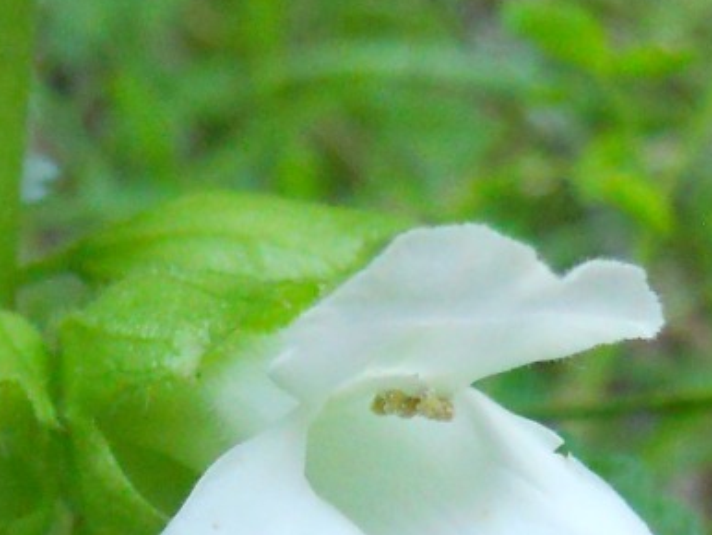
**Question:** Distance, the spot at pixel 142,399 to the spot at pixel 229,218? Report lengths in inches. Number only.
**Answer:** 0.5

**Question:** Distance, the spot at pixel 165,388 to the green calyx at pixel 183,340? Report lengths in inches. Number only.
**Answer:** 0.1

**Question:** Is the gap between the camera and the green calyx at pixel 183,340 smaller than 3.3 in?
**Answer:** no

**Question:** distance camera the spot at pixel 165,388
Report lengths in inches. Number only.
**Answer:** 4.9

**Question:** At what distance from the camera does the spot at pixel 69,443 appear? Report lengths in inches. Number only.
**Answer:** 5.0

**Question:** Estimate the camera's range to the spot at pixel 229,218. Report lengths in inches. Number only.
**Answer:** 5.3

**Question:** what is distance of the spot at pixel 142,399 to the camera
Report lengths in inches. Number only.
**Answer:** 4.9

